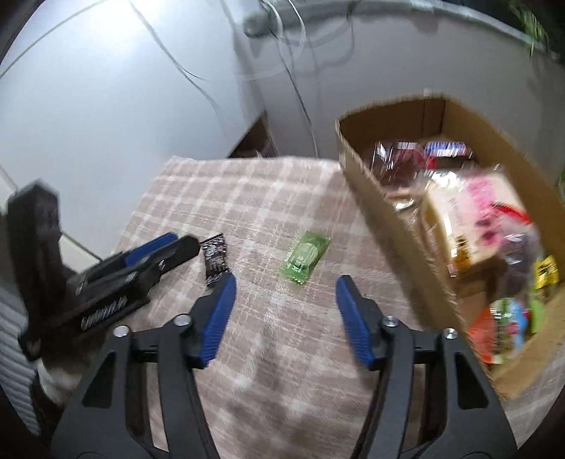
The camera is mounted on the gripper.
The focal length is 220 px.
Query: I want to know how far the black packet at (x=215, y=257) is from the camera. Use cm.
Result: 20.1 cm
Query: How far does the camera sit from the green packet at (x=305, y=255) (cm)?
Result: 17.9 cm
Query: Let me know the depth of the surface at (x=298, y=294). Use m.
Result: 0.167 m
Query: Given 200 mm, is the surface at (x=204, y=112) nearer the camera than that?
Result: No
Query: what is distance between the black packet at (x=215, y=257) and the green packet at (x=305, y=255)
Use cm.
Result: 8.6 cm
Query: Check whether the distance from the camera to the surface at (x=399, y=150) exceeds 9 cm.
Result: Yes
